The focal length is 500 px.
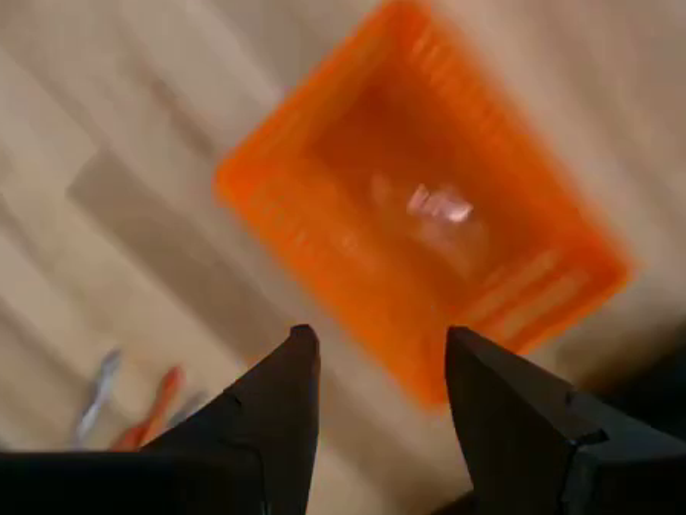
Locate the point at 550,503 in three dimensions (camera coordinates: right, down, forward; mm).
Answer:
(27, 32, 63)

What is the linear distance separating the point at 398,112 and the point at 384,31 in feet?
0.19

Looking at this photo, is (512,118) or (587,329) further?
(587,329)

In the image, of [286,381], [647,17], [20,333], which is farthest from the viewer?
[20,333]

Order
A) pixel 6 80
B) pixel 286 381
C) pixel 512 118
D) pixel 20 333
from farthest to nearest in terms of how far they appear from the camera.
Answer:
pixel 20 333, pixel 6 80, pixel 512 118, pixel 286 381

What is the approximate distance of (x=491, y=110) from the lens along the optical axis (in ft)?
0.68

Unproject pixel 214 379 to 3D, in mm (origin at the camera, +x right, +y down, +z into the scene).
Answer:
(-81, 77, 312)

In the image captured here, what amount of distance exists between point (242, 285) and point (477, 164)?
147 mm

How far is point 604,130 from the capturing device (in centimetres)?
24.2

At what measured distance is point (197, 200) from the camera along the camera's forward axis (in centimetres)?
27.4

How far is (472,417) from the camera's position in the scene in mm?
88

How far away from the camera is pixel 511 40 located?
0.23 m

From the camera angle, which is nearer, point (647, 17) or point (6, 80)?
point (647, 17)

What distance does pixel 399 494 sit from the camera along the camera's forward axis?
32.8cm

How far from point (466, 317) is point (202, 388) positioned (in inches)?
6.77

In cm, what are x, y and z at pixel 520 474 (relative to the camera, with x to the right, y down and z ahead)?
(2.6, 3.1, 7.1)

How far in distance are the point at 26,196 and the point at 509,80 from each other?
271mm

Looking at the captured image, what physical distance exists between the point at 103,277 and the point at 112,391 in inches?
3.21

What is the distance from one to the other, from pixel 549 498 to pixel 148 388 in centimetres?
30.2

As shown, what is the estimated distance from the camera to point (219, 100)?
25.5 centimetres

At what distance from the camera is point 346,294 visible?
23.2 cm

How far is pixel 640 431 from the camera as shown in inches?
2.44

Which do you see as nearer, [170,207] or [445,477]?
[170,207]
